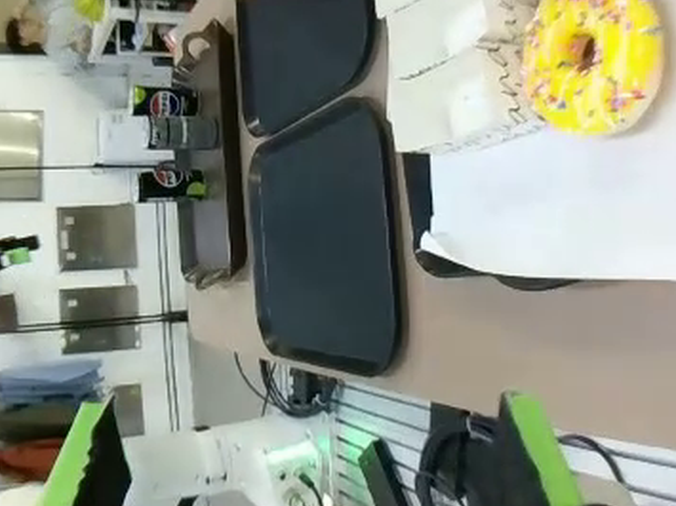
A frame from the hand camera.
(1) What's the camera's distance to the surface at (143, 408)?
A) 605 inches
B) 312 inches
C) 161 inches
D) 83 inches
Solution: C)
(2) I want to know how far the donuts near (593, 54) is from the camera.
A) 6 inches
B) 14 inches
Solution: B)
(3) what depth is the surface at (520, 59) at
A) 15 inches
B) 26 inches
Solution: A)
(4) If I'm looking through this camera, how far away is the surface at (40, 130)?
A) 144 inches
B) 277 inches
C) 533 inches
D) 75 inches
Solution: A)
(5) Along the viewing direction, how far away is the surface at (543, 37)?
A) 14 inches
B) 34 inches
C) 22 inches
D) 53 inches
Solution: A)
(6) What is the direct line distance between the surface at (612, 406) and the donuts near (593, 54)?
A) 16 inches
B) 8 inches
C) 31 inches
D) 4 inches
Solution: B)
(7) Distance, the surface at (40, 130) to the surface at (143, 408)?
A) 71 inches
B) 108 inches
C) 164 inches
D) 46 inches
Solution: A)
